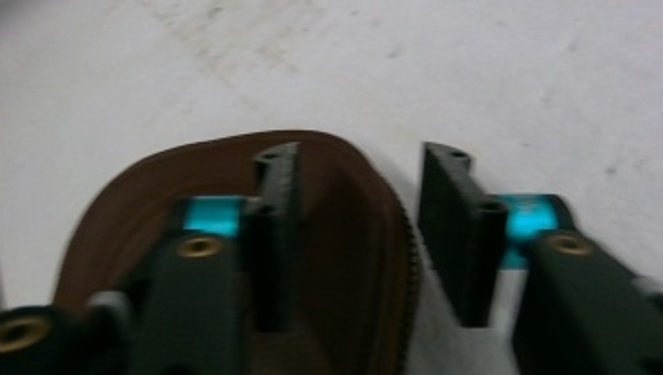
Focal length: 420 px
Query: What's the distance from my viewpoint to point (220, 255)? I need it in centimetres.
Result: 6.8 cm
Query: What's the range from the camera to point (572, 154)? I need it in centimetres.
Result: 11.3 cm
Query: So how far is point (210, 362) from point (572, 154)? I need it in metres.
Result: 0.106 m
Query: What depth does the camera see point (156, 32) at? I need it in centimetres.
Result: 23.2 cm
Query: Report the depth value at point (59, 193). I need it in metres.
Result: 0.204 m
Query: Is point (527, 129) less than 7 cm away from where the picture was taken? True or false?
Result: false
